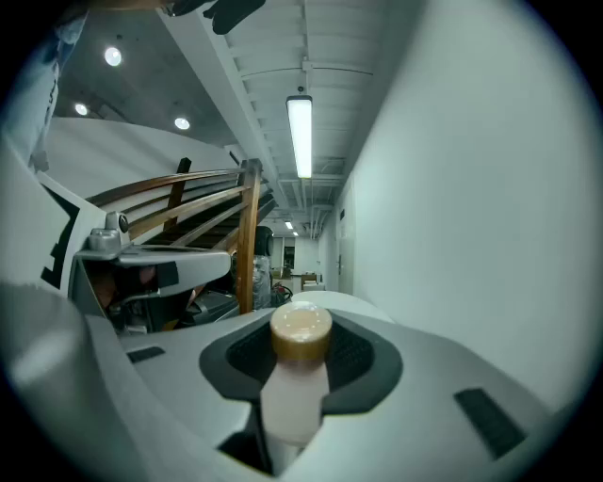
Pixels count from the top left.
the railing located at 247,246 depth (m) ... 1.44
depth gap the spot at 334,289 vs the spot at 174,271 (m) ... 2.42
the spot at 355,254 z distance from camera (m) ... 1.40
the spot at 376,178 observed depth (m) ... 0.93
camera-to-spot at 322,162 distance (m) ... 1.93
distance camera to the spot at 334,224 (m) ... 2.70
